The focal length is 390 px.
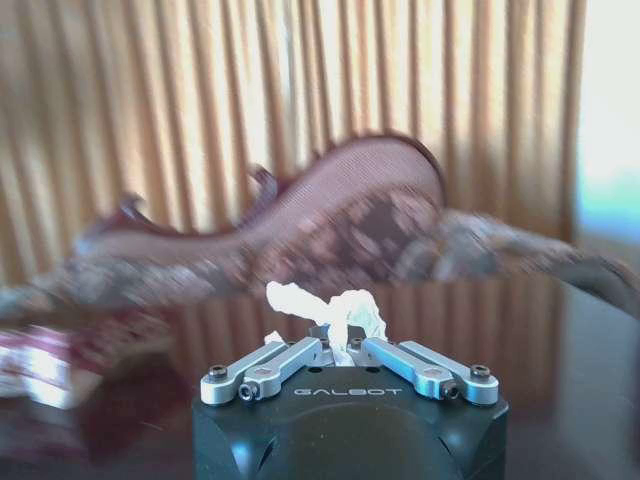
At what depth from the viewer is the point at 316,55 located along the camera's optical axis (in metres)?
2.102

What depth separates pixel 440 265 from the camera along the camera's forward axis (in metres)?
1.102

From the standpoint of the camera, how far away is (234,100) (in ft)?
6.918

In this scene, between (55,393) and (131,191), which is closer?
(55,393)

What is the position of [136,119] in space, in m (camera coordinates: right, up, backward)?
(-0.975, 0.667, -2.111)

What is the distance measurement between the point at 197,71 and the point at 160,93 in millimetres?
232

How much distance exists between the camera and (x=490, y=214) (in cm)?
227.5

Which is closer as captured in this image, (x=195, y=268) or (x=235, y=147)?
(x=195, y=268)

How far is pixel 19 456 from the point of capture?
27.7 cm

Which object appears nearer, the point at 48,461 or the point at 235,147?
the point at 48,461

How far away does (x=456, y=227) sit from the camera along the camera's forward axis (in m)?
1.409

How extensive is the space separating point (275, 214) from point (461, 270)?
92.6 cm

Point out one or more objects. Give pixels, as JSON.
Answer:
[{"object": "crumpled white tissue", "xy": [325, 311]}]

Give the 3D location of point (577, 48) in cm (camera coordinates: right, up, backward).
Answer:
(142.7, 105.9, -212.0)

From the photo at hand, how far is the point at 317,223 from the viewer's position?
1493mm

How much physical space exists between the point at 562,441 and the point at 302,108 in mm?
2075

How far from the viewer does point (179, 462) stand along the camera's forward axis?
0.858 ft

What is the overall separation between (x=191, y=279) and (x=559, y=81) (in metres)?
2.219
